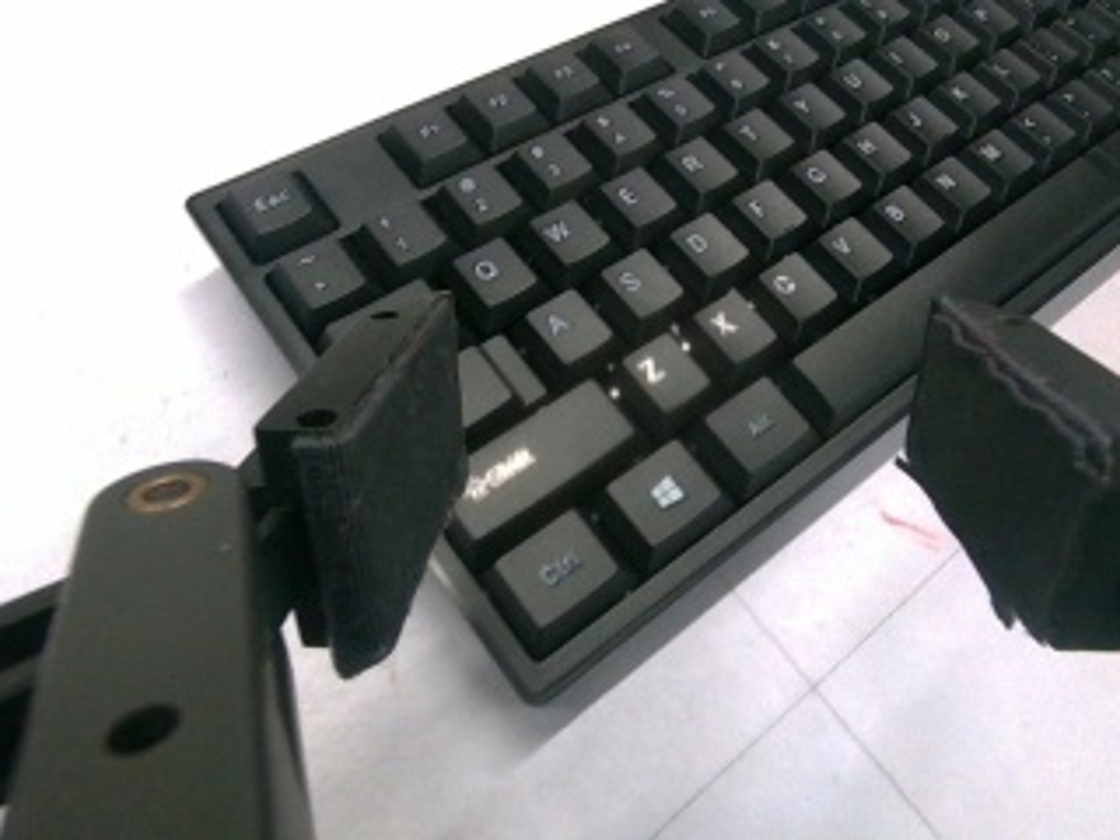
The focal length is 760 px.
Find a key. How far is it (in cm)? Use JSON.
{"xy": [551, 460], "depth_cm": 13.9}
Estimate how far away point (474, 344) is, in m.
0.152
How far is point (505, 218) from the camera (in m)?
0.163
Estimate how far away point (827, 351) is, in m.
0.158
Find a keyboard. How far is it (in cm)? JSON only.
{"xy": [691, 201], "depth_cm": 17.3}
